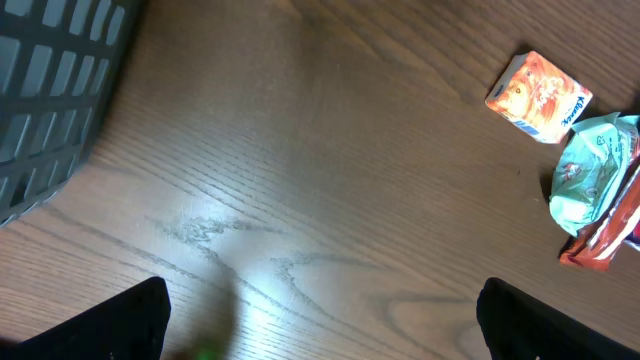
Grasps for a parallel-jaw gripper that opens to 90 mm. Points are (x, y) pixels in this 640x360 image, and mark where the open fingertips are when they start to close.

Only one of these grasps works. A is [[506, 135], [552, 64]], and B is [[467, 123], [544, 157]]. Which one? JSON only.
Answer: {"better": "A", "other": "misses"}

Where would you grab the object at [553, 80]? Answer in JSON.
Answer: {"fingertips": [[505, 138], [551, 57]]}

